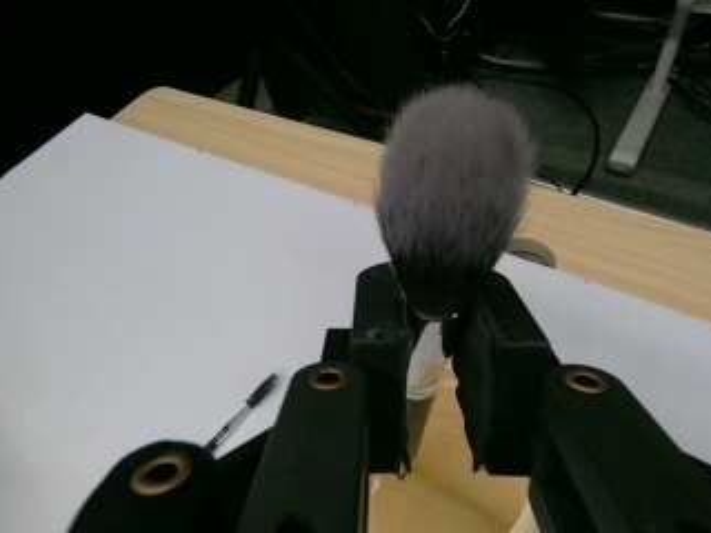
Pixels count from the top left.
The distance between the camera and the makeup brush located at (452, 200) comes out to 7.5 centimeters.
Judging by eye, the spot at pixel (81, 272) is 44.0 centimeters from the camera.
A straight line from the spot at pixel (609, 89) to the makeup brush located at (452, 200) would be 162.7 centimeters long.
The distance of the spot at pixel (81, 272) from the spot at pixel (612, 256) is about 44.9 centimeters.
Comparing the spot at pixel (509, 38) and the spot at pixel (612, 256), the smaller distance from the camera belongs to the spot at pixel (612, 256).
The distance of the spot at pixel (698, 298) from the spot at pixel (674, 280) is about 2.0 centimeters.
